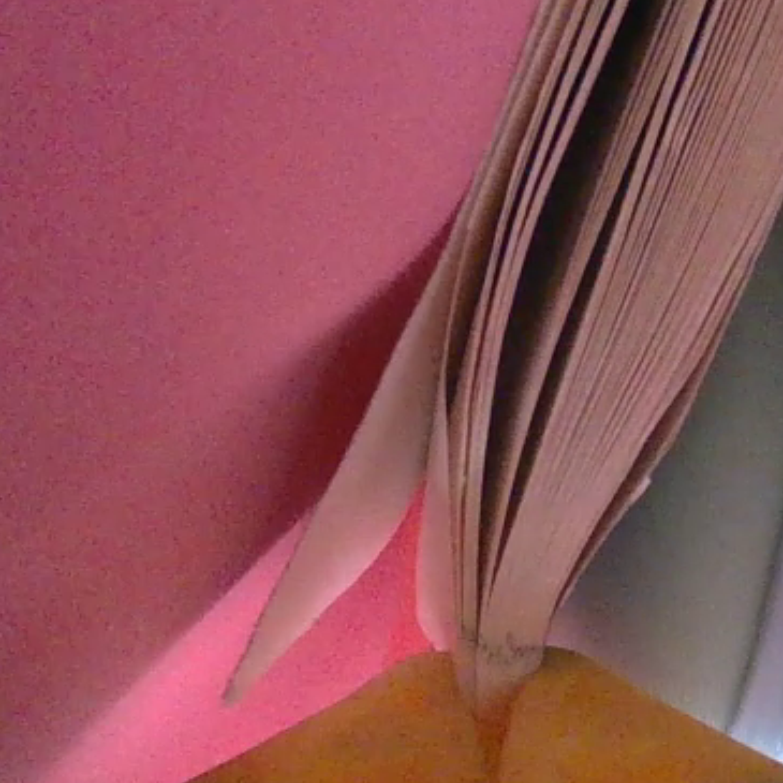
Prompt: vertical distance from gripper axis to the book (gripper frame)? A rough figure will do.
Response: 2in up

